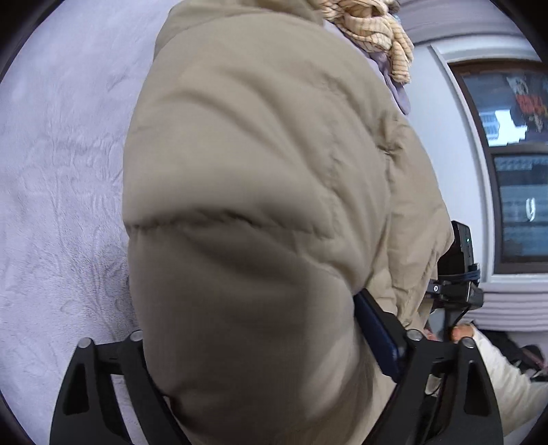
[INFO] depth of the big beige padded jacket at (x=260, y=191) (meters): 0.063
[INFO] 3D distance between the big beige padded jacket at (x=260, y=191) and point (x=183, y=107) (meters): 0.043
[INFO] point (x=236, y=252) ↔ point (x=256, y=266) distance (meters): 0.007
[INFO] point (x=437, y=136) distance from lens (meters): 0.619
